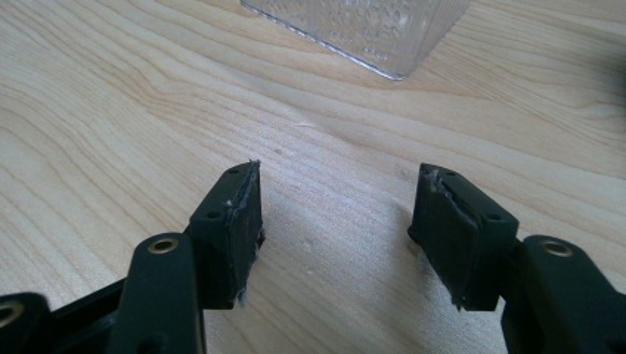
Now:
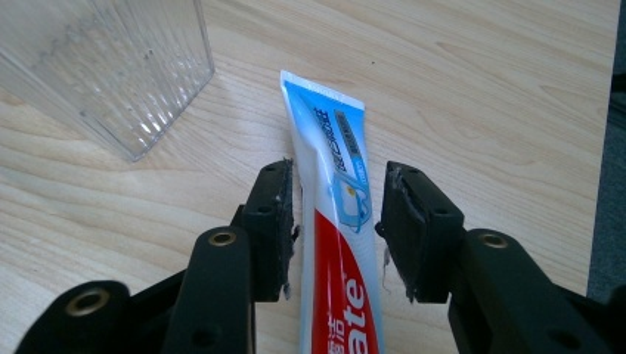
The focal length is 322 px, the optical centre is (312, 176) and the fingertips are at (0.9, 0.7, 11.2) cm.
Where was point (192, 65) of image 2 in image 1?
out of view
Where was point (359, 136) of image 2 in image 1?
out of view
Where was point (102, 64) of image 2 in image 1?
out of view
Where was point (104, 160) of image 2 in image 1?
[360, 75]
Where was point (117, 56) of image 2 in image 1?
out of view
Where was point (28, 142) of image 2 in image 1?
[268, 51]
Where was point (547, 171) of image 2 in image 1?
out of view
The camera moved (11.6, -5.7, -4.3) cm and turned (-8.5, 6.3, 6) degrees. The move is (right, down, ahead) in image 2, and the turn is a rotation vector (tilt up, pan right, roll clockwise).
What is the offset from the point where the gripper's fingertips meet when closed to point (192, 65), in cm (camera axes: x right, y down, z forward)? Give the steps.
Same point in image 1: out of view, so can't triangulate
Estimated depth ≈ 17.7 cm
Right of the camera = (x - centre x) · depth / focal length = (192 - 312) · 17.7 / 322 = -6.6 cm
Down from the camera = (y - centre y) · depth / focal length = (65 - 176) · 17.7 / 322 = -6.1 cm
From the fingertips = (right, down, depth) - fingertips = (-6.6, -6.1, 17.7) - (0.9, 0.7, 11.2) = (-7.5, -6.8, 6.5) cm
Between the fingers? no
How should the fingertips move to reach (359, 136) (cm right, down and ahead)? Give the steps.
Same point in image 1: out of view, so can't triangulate
Estimated depth ≈ 17.8 cm
Right of the camera = (x - centre x) · depth / focal length = (359 - 312) · 17.8 / 322 = 2.6 cm
Down from the camera = (y - centre y) · depth / focal length = (136 - 176) · 17.8 / 322 = -2.2 cm
From the fingertips = (right, down, depth) - fingertips = (2.6, -2.2, 17.8) - (0.9, 0.7, 11.2) = (1.7, -2.9, 6.6) cm
Between the fingers? no
